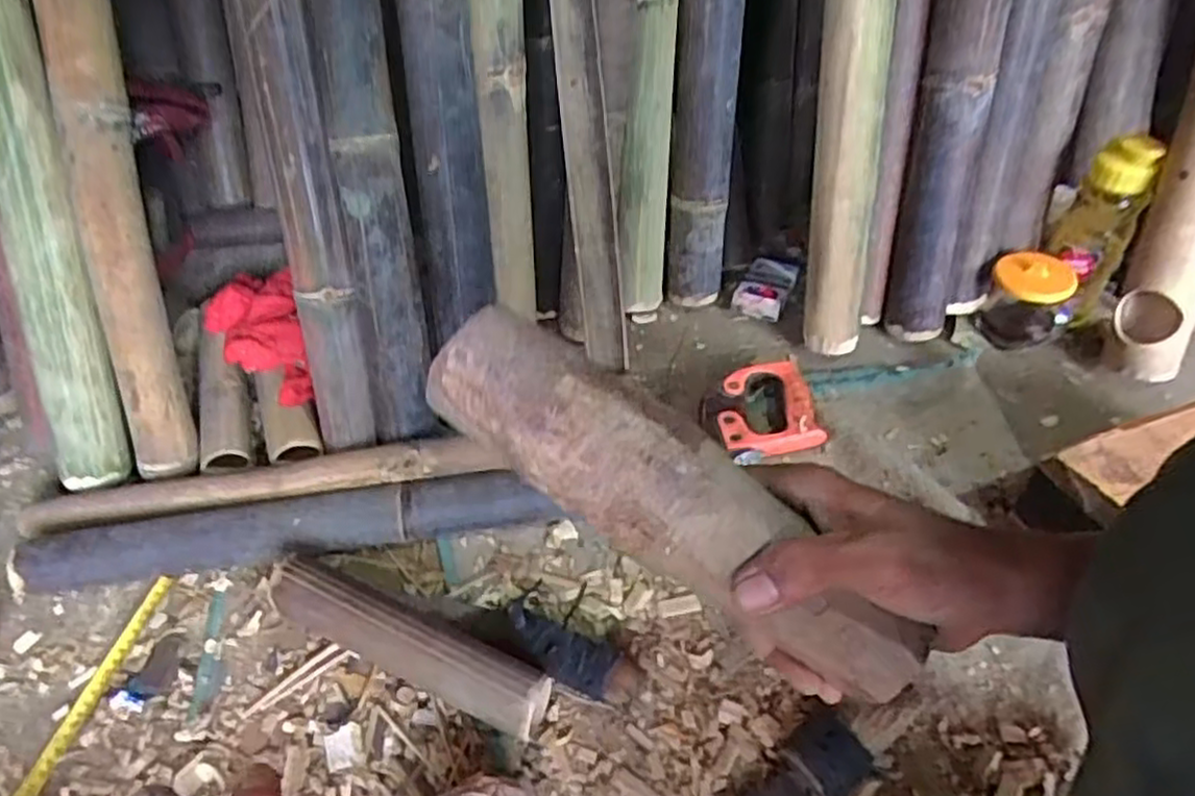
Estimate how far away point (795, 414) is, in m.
0.800
